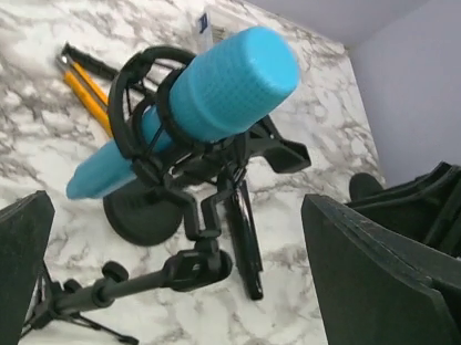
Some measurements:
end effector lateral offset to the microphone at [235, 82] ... Right: 2.3 centimetres
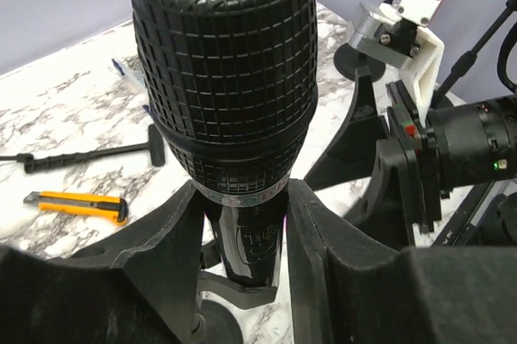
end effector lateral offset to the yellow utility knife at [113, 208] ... Left: 20.6 centimetres
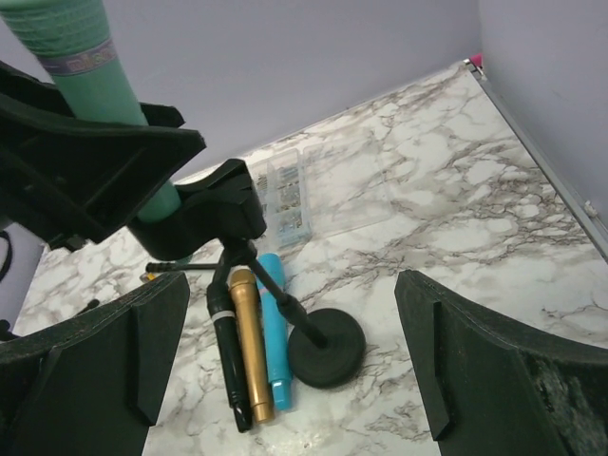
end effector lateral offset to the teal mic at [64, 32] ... Left: 10.4 centimetres
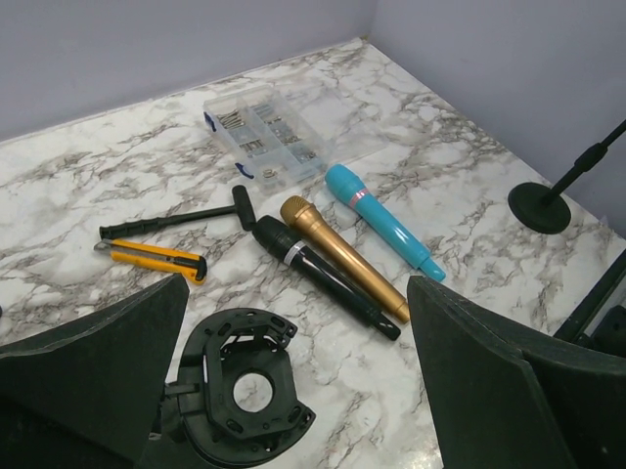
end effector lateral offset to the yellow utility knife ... Left: 20.8 centimetres
